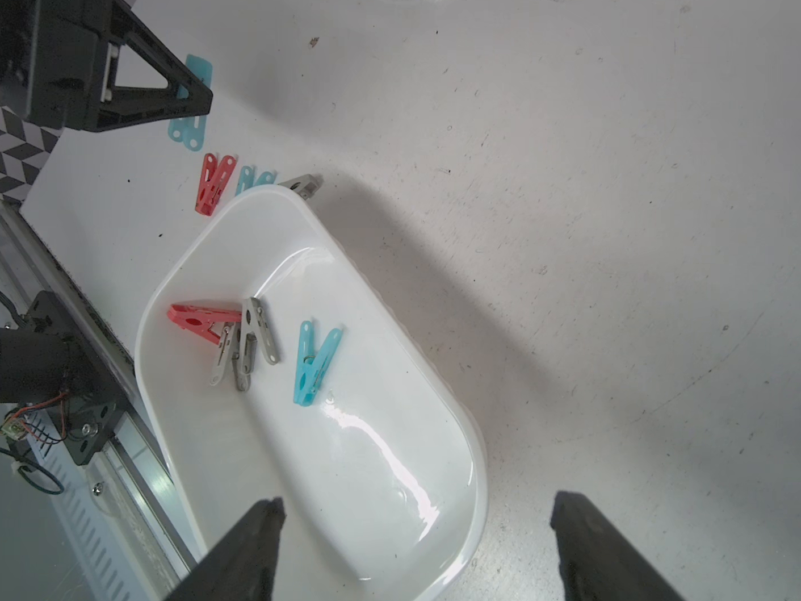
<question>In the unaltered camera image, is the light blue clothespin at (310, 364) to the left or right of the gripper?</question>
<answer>left</answer>
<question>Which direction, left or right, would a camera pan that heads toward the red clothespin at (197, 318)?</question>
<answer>left</answer>
